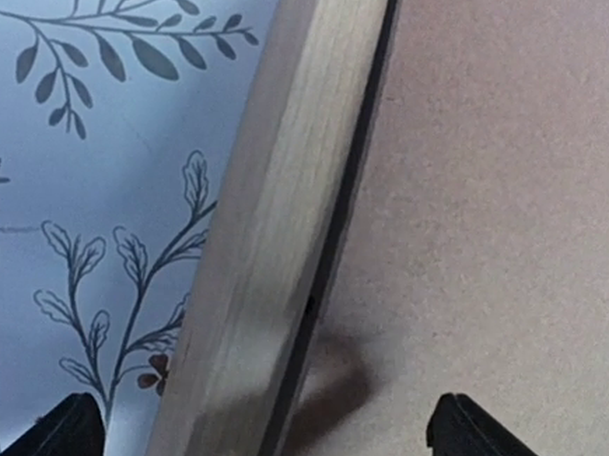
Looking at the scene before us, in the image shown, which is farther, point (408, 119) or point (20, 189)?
point (408, 119)

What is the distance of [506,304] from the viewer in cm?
14.4

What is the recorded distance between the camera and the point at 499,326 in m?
0.144

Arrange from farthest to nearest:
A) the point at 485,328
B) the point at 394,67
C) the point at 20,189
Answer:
the point at 485,328
the point at 394,67
the point at 20,189

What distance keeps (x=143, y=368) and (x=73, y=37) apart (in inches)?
3.26

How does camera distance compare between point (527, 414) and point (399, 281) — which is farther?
point (527, 414)

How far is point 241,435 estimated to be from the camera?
0.098 metres

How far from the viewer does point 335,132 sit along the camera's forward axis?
0.335 feet

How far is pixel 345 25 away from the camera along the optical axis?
0.100 m

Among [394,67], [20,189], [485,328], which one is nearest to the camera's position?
[20,189]

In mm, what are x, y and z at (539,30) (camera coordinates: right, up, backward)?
(84, 67, -144)

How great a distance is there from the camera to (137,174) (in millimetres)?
106

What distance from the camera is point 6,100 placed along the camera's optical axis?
89 mm

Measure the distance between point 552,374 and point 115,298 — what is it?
6.17 inches

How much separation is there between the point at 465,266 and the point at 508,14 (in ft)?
0.270

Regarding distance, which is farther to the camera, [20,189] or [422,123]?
[422,123]

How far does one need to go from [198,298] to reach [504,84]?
11.0 cm

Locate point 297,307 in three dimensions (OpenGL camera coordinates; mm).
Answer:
(-1, -17, -100)

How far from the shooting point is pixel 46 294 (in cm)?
9.9

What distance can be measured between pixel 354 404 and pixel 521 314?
68mm

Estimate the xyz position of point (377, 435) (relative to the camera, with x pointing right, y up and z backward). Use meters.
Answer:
(0.021, -0.059, -0.126)

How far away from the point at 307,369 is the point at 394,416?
36 millimetres

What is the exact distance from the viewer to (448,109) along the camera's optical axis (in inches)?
4.96
